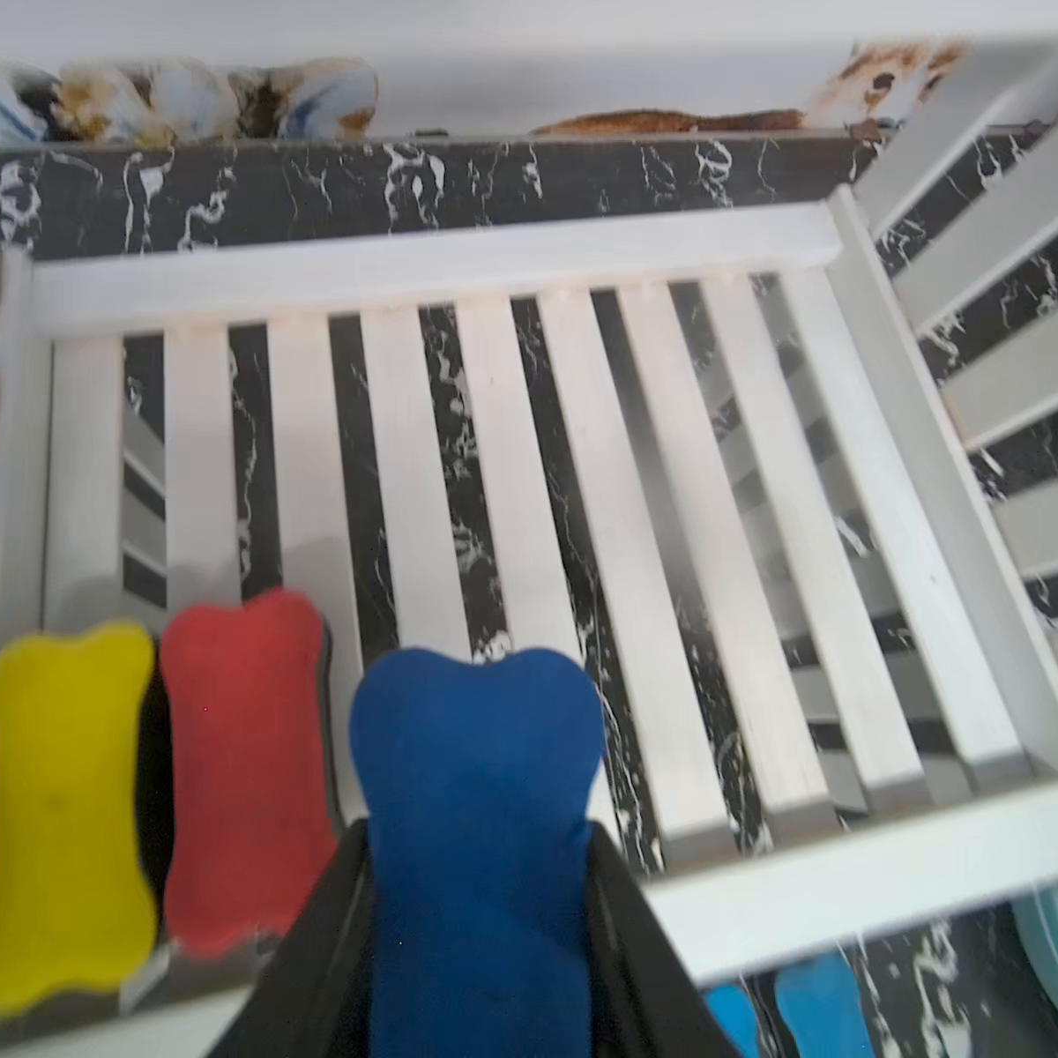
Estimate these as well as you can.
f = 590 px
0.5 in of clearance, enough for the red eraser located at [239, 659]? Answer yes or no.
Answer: No
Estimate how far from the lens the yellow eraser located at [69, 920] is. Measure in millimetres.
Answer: The yellow eraser located at [69, 920] sits about 123 mm away.
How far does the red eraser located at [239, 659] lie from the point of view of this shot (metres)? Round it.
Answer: Maybe 0.14 m.
